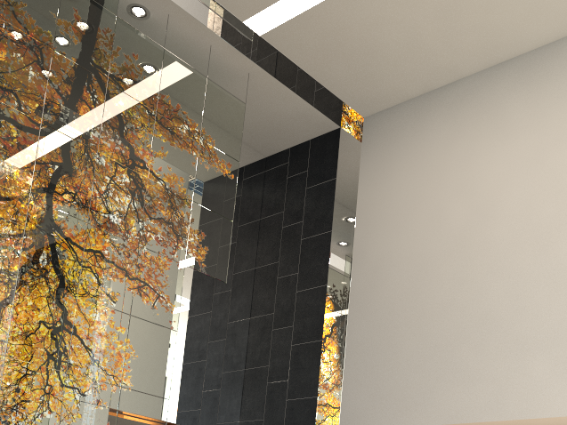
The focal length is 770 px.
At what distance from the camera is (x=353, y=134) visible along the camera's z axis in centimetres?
809

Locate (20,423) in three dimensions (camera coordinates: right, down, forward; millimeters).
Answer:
(-1777, 1388, 5119)

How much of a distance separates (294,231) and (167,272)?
83.2 inches

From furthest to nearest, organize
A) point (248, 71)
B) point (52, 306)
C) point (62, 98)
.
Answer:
point (248, 71) → point (62, 98) → point (52, 306)

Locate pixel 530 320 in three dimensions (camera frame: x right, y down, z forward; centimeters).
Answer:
(190, 79, 584)

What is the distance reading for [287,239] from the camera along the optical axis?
822 centimetres

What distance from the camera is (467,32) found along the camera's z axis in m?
6.82

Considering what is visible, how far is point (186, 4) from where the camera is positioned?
22.9 feet

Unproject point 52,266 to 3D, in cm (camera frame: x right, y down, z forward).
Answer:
(-162, 38, 565)

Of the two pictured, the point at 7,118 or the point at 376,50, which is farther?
the point at 376,50

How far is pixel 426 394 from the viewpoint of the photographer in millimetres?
6225

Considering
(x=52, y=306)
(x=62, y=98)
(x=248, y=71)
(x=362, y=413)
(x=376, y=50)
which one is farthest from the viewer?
(x=248, y=71)

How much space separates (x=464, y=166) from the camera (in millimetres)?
6925

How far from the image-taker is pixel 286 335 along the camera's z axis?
7693 millimetres

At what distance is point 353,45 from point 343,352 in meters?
2.61

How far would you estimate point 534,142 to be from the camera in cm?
650

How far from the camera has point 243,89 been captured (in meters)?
7.91

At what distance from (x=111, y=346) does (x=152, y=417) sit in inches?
24.9

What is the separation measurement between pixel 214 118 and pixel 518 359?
334cm

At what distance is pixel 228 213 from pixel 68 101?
1.59 metres

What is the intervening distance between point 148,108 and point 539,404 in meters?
3.85

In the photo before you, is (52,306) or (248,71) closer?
(52,306)

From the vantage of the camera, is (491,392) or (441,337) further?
(441,337)
